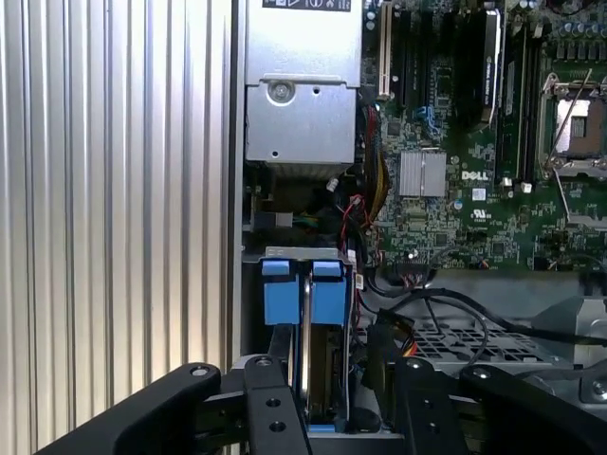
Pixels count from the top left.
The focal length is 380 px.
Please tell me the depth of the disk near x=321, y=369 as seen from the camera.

Somewhere near 23.9 cm.

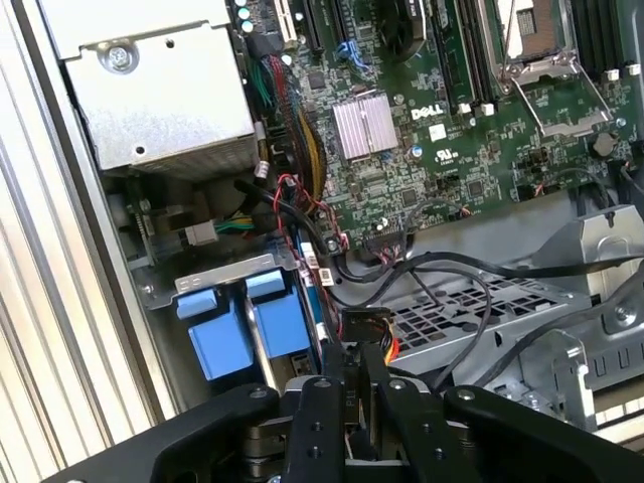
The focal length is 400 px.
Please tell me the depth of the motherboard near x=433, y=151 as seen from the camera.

Somewhere near 32.6 cm.

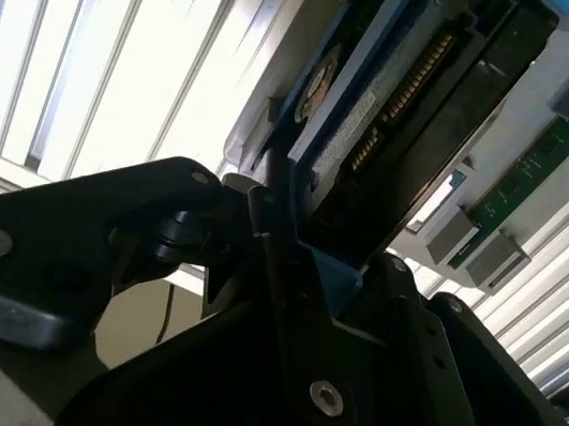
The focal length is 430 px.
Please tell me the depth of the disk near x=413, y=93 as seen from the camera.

Somewhere near 9.7 cm.

